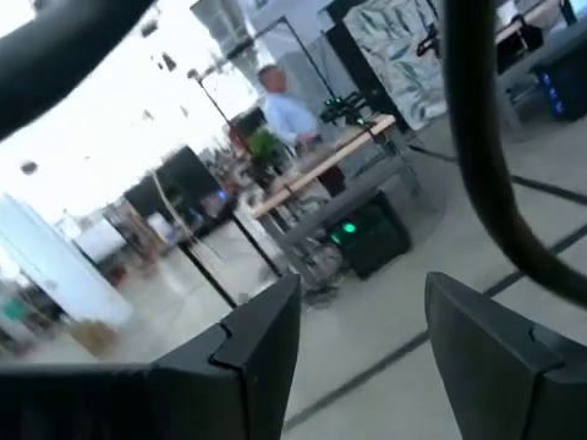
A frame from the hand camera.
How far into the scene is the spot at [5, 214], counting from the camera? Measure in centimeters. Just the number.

450.5

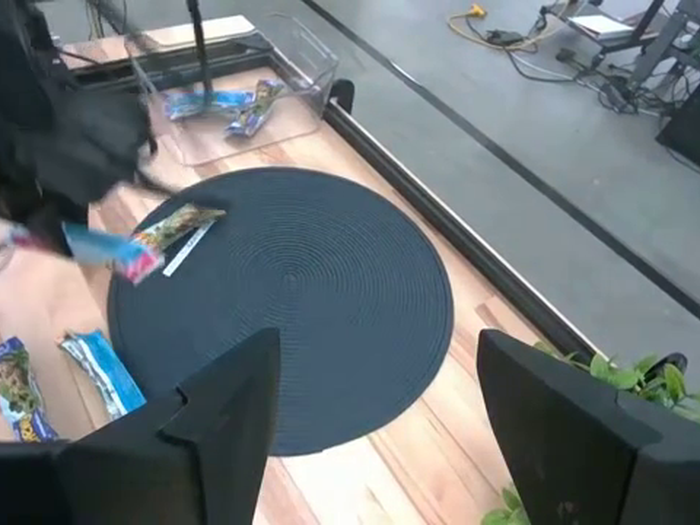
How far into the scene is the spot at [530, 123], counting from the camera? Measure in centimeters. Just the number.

246.2

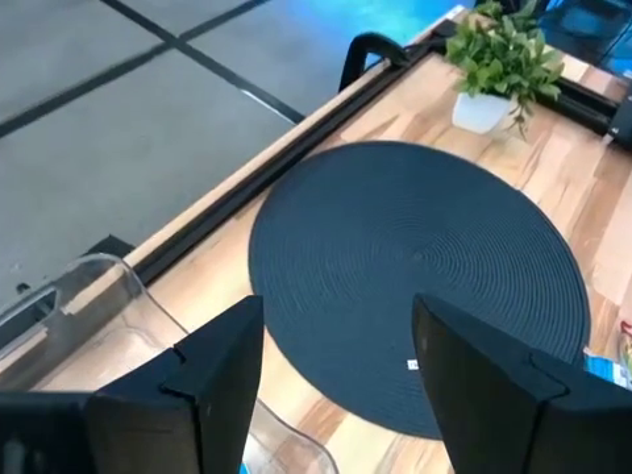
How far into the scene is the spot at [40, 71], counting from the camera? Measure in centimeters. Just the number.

185.5

